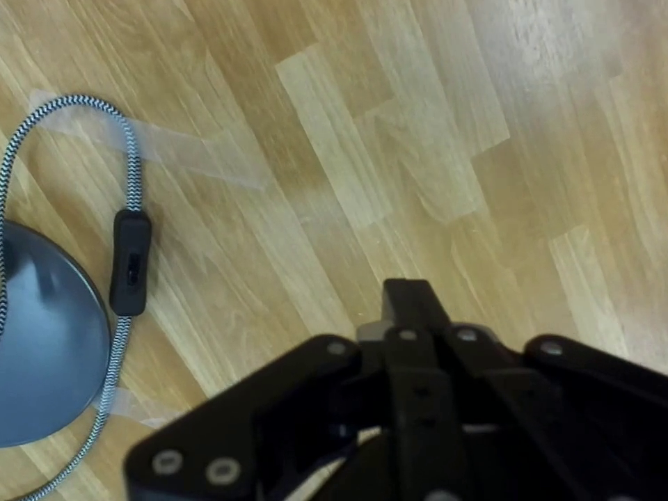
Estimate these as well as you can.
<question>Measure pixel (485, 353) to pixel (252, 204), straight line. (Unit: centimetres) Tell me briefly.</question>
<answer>Pixel (252, 204) lies at a distance from pixel (485, 353) of about 19.8 centimetres.</answer>
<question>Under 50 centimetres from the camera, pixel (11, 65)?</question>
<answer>yes</answer>
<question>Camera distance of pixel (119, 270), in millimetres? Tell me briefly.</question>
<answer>Looking through the camera, pixel (119, 270) is about 276 millimetres away.</answer>
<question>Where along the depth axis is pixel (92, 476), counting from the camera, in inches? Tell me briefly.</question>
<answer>Seen from the camera, pixel (92, 476) lies at a depth of 12.9 inches.</answer>
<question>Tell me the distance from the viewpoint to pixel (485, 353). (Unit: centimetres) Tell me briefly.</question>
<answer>The depth of pixel (485, 353) is 12.0 centimetres.</answer>
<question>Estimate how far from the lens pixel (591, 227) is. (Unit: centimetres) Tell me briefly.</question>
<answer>The z-distance from the camera to pixel (591, 227) is 33.0 centimetres.</answer>
